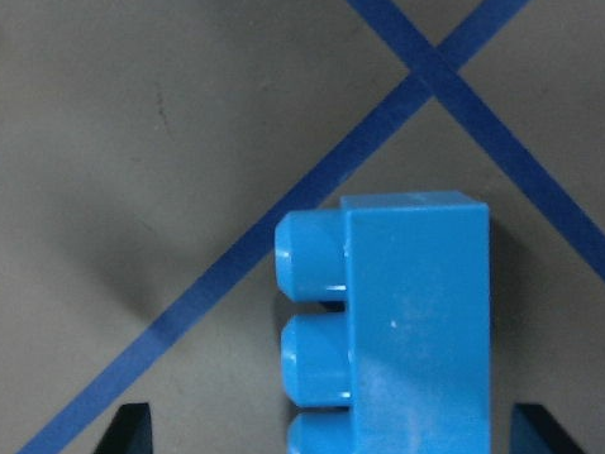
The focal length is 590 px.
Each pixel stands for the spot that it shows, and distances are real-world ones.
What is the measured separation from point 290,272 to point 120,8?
0.097 metres

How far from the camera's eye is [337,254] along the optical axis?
16.4cm

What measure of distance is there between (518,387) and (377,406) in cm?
6.0

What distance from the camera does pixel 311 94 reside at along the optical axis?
0.183 metres

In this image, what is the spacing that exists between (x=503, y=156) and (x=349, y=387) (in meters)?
0.086

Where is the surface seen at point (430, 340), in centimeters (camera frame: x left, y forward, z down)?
(-3.5, 16.3, 3.1)

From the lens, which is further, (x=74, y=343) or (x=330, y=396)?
(x=74, y=343)

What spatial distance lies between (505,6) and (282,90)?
0.238 feet

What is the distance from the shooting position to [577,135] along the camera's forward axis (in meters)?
0.185

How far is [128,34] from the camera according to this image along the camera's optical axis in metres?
0.180

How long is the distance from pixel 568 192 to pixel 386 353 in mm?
80

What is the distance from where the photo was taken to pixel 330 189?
18.8 centimetres

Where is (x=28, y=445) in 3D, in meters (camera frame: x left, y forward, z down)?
(0.094, 0.202, 0.075)

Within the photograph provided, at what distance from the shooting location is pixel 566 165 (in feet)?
0.611

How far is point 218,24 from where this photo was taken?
0.179 meters

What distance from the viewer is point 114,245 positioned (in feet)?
0.627

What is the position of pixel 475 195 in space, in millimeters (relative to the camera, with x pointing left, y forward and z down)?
(-55, 188, -10)

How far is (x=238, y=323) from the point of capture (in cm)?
19.5
